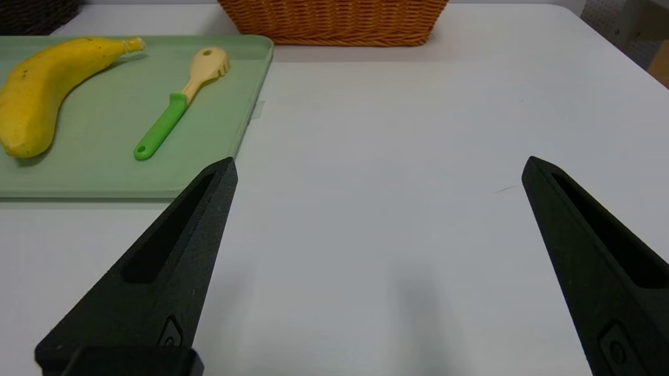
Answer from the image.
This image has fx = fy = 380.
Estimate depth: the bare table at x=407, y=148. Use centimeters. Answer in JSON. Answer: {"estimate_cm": 29.9}
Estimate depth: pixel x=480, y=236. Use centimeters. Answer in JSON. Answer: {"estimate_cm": 23.3}
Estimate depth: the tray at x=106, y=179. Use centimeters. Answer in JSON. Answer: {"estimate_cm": 28.1}
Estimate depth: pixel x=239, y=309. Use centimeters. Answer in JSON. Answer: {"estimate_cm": 20.3}
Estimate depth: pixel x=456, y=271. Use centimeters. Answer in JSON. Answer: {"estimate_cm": 21.5}
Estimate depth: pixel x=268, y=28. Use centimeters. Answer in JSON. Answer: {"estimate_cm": 43.6}
